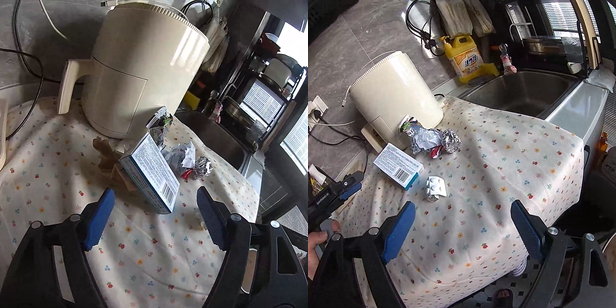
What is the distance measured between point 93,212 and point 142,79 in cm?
19.3

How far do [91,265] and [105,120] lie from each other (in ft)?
0.735

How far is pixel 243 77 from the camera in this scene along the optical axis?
649mm

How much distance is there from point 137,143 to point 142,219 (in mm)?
105

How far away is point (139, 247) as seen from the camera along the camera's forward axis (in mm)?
157

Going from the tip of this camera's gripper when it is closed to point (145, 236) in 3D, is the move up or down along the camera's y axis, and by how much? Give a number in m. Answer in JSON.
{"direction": "down", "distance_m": 0.077}

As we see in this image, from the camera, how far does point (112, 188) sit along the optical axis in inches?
8.10

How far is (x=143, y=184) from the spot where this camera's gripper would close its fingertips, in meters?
0.047

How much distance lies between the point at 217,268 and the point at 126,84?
1.058 feet

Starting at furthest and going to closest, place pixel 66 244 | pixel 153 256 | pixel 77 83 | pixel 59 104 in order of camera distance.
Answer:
pixel 77 83 > pixel 59 104 > pixel 153 256 > pixel 66 244

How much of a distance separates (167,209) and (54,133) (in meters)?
0.236

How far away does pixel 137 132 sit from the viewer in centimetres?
27.9

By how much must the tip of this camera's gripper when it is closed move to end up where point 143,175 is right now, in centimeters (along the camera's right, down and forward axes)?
(-1.2, -0.8, 3.8)

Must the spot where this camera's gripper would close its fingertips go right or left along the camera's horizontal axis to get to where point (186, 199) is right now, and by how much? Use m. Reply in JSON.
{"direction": "right", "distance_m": 0.058}

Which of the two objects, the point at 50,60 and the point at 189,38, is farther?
the point at 50,60

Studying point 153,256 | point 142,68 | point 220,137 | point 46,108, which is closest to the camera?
point 153,256

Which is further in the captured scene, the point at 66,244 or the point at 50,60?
the point at 50,60

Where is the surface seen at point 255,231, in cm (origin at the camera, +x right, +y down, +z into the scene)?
(6.0, 4.6, 6.1)

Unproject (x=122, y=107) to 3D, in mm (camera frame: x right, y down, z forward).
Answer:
(-52, -77, 227)

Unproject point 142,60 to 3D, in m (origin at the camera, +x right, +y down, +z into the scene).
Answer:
(-0.016, -0.135, 0.178)

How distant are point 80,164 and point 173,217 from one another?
16.5 centimetres

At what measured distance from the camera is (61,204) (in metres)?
0.152

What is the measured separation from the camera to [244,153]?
1.779ft

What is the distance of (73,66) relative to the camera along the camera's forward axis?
0.184 metres

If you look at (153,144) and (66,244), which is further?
(153,144)

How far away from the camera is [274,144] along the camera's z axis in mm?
646

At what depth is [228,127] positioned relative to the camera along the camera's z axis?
0.636 m
